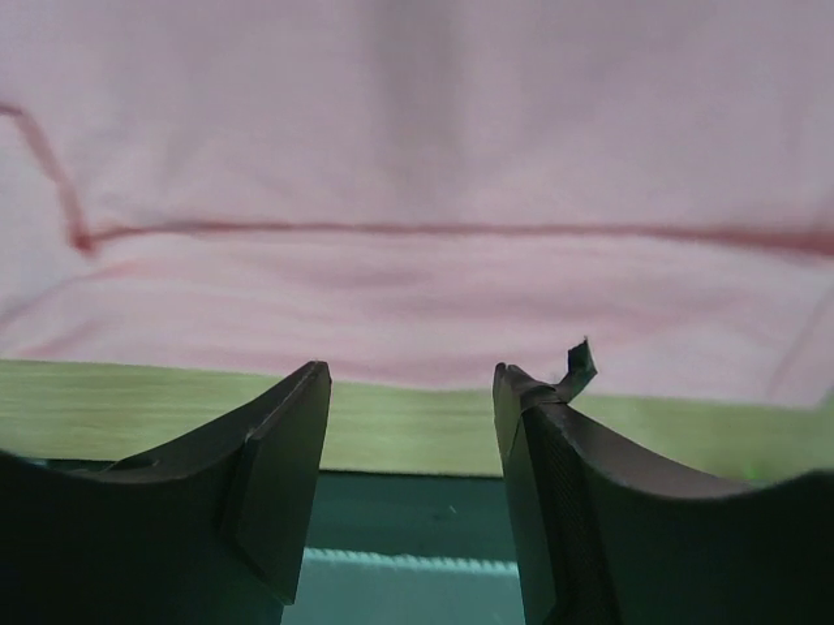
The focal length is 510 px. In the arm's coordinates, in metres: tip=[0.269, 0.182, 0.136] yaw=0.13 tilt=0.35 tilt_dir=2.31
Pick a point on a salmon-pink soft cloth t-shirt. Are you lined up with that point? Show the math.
Salmon-pink soft cloth t-shirt: pixel (409, 194)
Where the gripper would land: (465, 215)
Offset right in the image ~ -0.026 m
Offset up in the image ~ 0.008 m
Image right, in the arm's axes = (cos(yaw), sin(yaw)) = (cos(0.13), sin(0.13)) = (0.992, 0.130)
Image up, in the arm's axes = (-sin(yaw), cos(yaw)) = (-0.130, 0.992)
Move = offset right * image right + offset up * image up = -0.026 * (0.992, 0.130) + 0.008 * (-0.130, 0.992) = (-0.027, 0.005) m
New position = tip + move = (0.269, 0.182) + (-0.027, 0.005) = (0.242, 0.187) m
Distance to move = sqrt((-0.027)**2 + 0.005**2) = 0.027 m
Lined up (within 0.02 m)? 0.027 >= 0.02, so no
